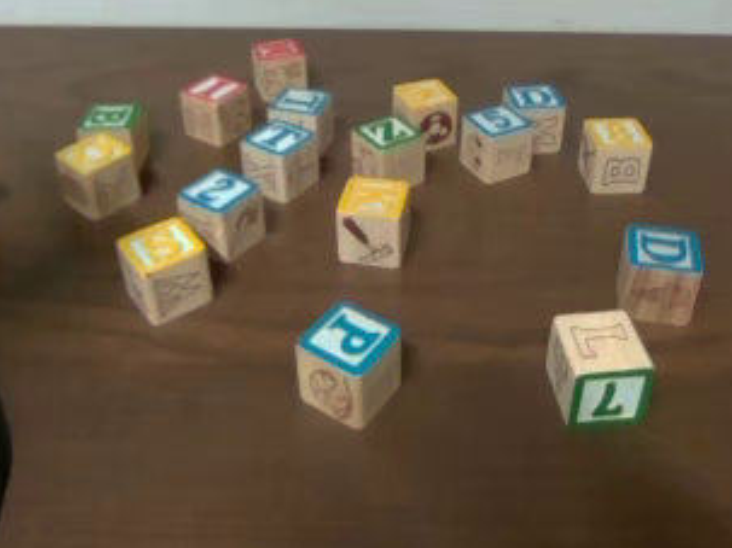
**What gripper opening do I need for the blue-faced cube at pixel (349, 346)? A rough figure will do.**
It measures about 39mm.

